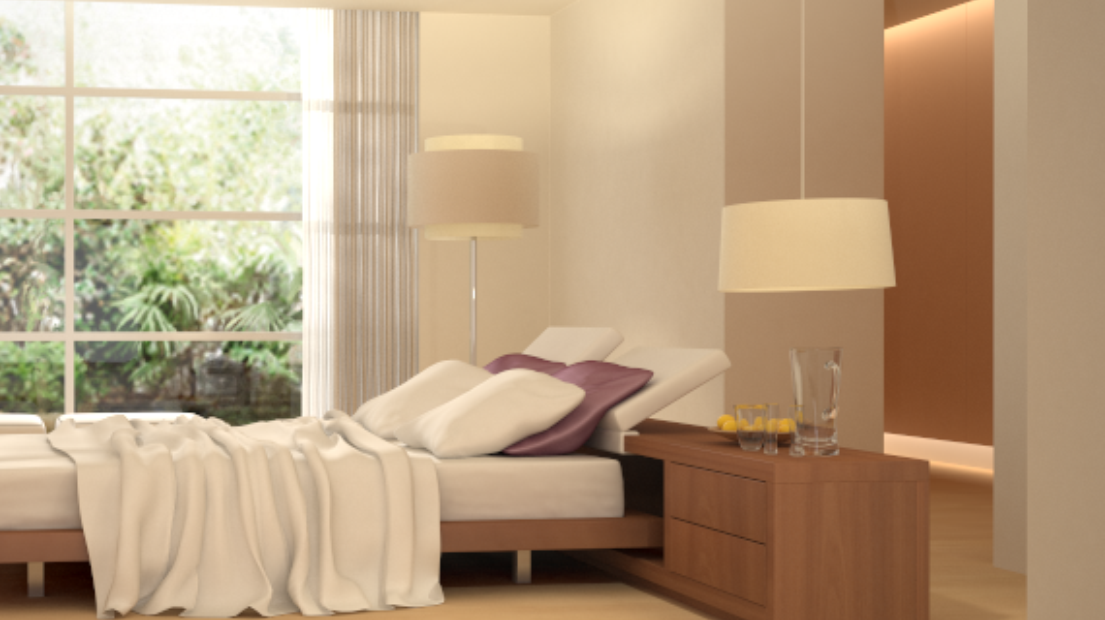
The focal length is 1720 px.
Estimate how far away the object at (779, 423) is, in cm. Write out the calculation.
Edges: (714, 424), (792, 425)
Actual span ≈ 25.9 cm
Apparent span = √((792 − 714)² + (425 − 424)²) = 78 px
Distance from the camera = focal length × actual span / apparent span = 1720 × 25.9 / 78 = 571.1 cm
